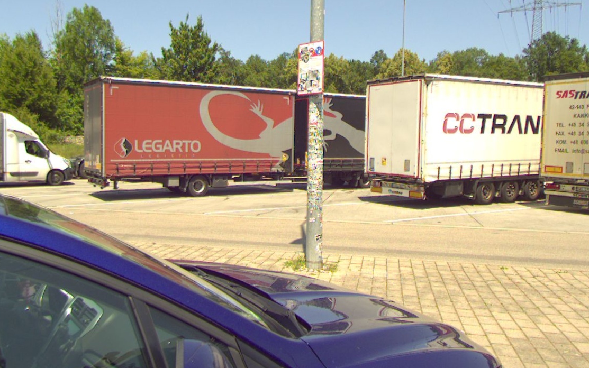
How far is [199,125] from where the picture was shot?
1877 cm

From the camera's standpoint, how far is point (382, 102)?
17.3 m

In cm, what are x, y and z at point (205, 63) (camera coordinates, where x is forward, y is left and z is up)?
(4388, 771, 997)

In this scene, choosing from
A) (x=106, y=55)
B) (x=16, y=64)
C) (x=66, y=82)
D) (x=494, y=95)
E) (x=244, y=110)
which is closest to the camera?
(x=494, y=95)

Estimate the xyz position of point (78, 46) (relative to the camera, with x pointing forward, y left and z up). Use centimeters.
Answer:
(3854, 1669, 1020)

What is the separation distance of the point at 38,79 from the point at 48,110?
2.32 metres

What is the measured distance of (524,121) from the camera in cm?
1916

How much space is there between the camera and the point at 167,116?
18052mm

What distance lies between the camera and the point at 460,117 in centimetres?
1722

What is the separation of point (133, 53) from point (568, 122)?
3557cm

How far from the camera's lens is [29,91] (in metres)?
34.9

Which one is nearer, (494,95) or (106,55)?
(494,95)

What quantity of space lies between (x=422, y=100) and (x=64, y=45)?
32397mm

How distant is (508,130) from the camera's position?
18668mm

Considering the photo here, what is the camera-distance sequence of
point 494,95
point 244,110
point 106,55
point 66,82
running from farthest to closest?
point 66,82 → point 106,55 → point 244,110 → point 494,95

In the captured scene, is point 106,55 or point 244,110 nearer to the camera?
point 244,110

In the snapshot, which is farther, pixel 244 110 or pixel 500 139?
pixel 244 110

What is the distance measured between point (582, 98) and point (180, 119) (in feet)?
41.6

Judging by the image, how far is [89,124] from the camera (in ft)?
57.4

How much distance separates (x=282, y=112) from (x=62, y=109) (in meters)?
25.3

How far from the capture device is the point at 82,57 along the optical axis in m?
39.2

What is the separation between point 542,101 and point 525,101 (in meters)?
2.27

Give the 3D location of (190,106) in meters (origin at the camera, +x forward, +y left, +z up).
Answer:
(18.52, 3.78, 2.71)
